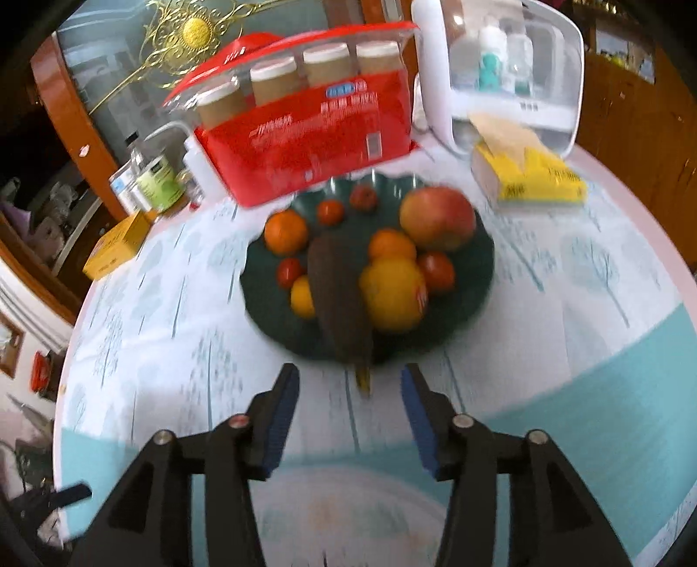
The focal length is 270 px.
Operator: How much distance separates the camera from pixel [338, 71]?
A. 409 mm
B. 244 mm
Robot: B
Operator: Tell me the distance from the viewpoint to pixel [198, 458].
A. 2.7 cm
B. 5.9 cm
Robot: B
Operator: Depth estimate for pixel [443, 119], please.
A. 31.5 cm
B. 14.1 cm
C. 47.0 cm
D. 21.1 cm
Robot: A
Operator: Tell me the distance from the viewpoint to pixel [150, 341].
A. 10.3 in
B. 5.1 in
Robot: A
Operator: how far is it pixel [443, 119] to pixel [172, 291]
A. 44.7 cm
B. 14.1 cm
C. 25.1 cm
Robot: A
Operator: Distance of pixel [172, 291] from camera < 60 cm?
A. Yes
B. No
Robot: A
